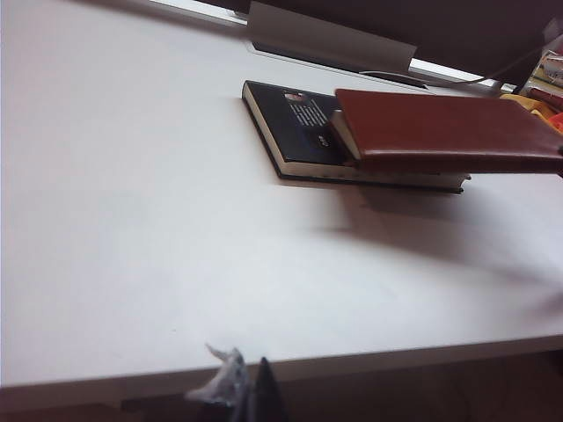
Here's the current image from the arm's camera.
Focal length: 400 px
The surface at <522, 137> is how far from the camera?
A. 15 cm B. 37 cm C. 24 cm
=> B
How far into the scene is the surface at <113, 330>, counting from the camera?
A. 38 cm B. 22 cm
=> B
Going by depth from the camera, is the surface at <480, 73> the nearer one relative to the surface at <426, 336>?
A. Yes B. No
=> B
